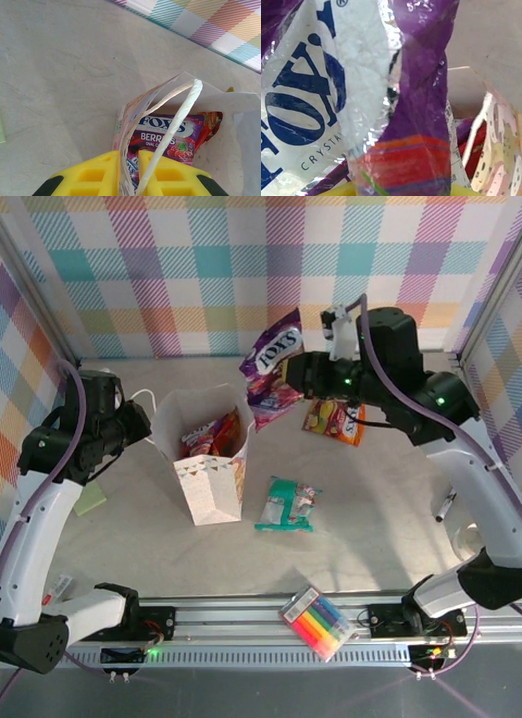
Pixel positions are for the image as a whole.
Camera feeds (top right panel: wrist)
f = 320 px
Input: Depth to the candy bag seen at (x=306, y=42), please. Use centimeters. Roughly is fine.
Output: It's about 8 cm away.
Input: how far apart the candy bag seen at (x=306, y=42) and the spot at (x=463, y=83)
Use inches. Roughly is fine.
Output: My estimate is 11 in.
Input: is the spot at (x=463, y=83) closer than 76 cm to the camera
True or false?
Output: True.
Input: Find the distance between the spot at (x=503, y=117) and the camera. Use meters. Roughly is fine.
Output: Maybe 0.33 m.
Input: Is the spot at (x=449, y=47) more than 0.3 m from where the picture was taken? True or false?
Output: True.
